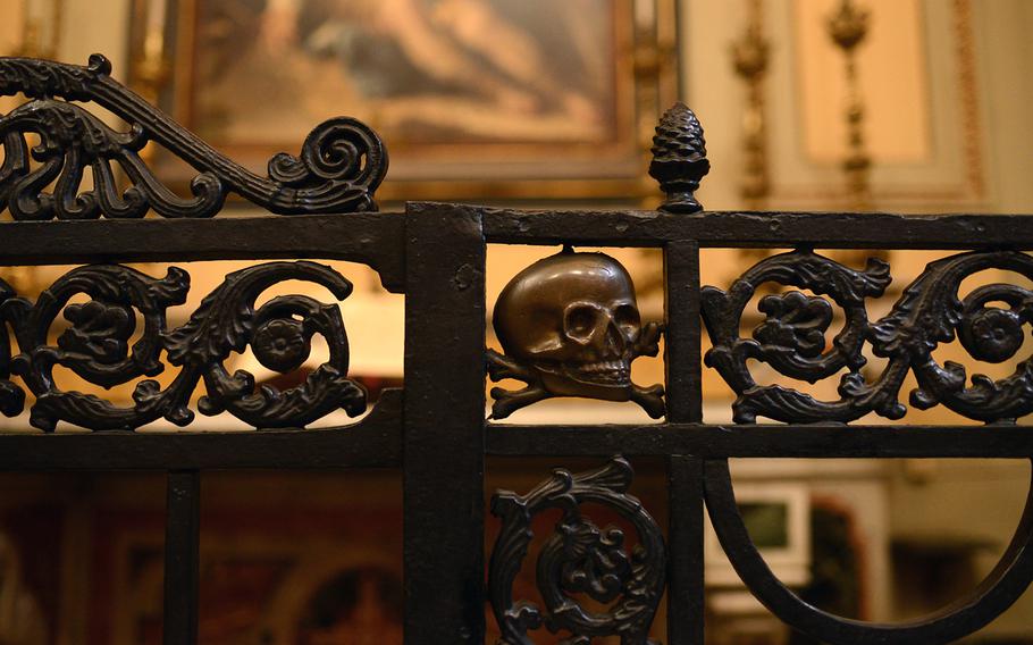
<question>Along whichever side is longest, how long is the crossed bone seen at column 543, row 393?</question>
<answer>Approx. 0.109 m</answer>
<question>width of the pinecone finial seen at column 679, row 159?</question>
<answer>Approx. 0.036 m</answer>
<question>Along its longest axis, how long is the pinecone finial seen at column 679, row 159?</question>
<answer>Approx. 0.073 m</answer>
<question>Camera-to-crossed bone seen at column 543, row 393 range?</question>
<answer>Approx. 0.900 m</answer>
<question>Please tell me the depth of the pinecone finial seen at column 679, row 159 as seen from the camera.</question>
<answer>Approx. 0.925 m</answer>
